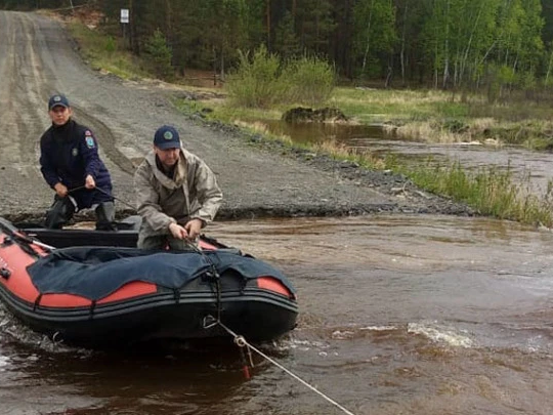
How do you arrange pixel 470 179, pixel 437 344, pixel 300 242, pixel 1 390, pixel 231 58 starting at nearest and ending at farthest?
pixel 1 390
pixel 437 344
pixel 300 242
pixel 470 179
pixel 231 58

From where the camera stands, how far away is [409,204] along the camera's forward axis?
12.6 m

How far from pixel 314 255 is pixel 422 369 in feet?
11.1

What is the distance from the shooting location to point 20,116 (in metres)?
20.0

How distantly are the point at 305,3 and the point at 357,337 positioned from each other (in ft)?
160

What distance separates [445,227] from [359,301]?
13.7 ft

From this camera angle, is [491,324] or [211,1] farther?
[211,1]

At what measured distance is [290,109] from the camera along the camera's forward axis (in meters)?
31.2

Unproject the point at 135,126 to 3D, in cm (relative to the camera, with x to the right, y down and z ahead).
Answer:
(-369, -212, 2000)

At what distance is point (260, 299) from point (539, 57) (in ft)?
205

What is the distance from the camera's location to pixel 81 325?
5325 mm

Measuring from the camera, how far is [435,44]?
56.7 m

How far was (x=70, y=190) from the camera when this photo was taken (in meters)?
7.66

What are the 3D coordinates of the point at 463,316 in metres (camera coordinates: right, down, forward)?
(1.71, 1.00, 7.05)

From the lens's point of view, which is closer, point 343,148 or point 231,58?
point 343,148

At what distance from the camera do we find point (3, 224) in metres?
7.63

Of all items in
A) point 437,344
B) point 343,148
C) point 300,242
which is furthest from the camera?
point 343,148

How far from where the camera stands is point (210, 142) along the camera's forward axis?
18.3 meters

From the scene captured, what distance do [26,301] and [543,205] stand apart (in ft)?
30.5

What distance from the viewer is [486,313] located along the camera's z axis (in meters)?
7.18

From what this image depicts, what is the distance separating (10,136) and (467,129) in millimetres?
18723

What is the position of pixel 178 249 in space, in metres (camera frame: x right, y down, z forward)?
(-0.80, 0.34, 6.26)
